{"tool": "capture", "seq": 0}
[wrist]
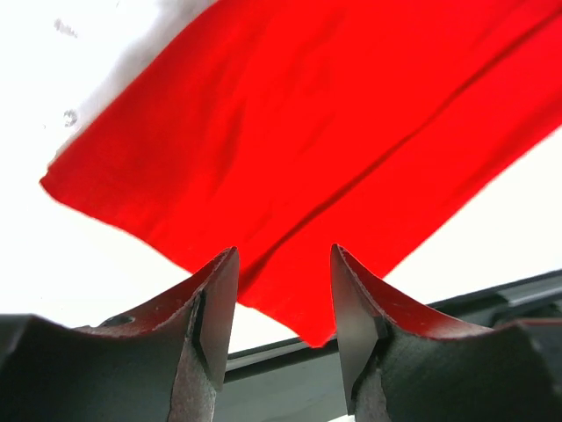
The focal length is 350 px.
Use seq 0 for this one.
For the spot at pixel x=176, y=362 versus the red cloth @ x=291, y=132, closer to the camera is the spot at pixel x=176, y=362.
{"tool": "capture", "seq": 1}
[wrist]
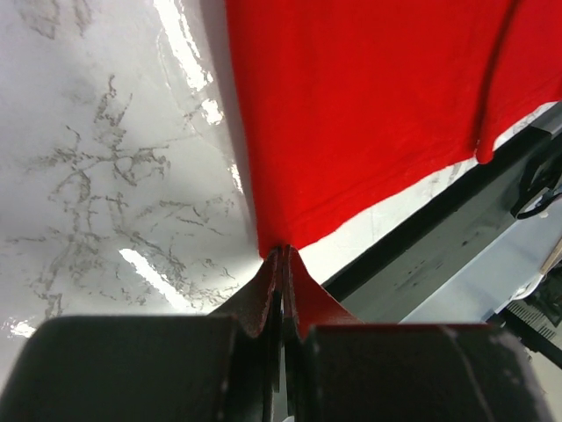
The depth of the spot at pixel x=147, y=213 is eleven centimetres.
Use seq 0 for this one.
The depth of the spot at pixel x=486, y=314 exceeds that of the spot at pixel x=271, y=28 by twenty-five centimetres.
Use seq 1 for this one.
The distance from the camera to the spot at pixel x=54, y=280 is ten centimetres.
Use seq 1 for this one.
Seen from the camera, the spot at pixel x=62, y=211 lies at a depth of nine centimetres.
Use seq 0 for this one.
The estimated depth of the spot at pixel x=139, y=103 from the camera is sixteen centimetres.
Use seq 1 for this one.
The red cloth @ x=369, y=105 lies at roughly fourteen centimetres from the camera.
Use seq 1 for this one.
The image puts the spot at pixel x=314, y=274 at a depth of nineteen centimetres.
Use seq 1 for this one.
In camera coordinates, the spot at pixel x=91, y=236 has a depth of ten centimetres.
